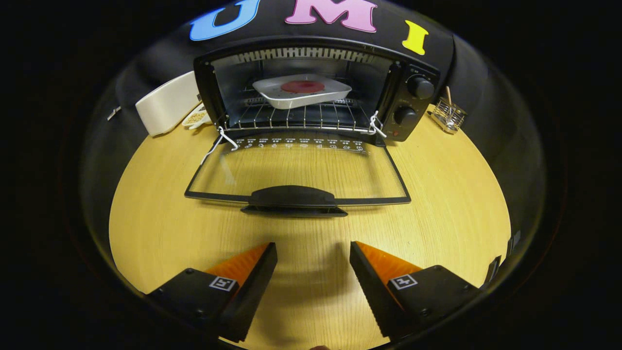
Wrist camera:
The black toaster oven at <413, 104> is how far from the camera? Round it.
18 centimetres.
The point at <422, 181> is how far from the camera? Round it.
23 centimetres.
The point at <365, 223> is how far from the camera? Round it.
19 centimetres.
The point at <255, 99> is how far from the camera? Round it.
26 centimetres.
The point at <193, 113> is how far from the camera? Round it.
30 centimetres.
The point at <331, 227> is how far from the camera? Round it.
18 centimetres.
